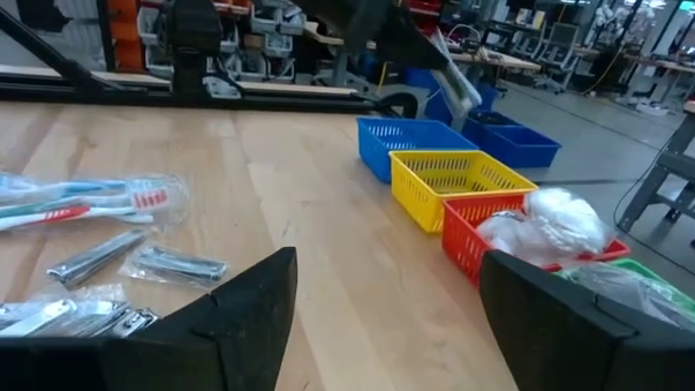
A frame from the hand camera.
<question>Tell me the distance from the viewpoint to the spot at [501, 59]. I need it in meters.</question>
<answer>2.72</answer>
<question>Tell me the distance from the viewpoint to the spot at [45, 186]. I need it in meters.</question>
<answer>0.34</answer>
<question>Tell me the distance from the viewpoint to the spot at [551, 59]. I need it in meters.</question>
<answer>5.31</answer>
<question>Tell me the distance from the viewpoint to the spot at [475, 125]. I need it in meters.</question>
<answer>3.17</answer>
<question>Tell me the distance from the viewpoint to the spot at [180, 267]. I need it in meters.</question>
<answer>0.30</answer>
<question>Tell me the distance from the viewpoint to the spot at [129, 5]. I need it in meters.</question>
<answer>2.12</answer>
